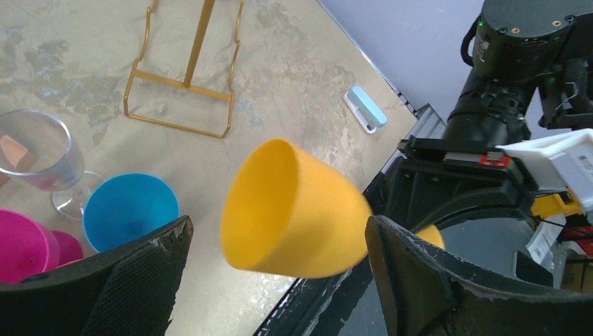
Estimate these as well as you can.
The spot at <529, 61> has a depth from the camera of 21 cm.
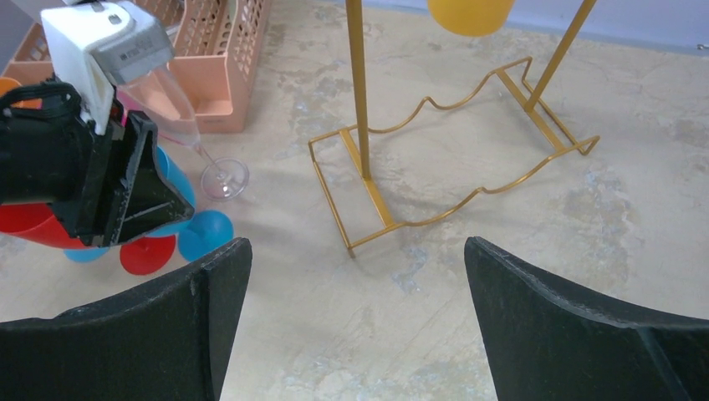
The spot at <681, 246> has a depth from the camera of 43 cm.
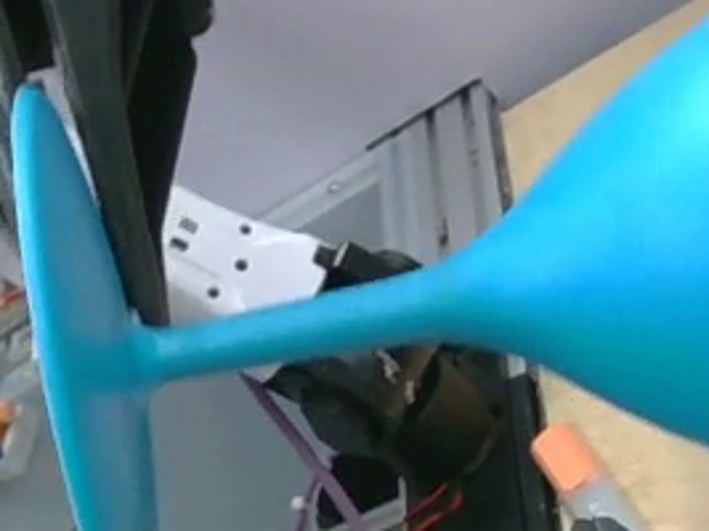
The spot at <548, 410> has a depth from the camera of 62 cm.
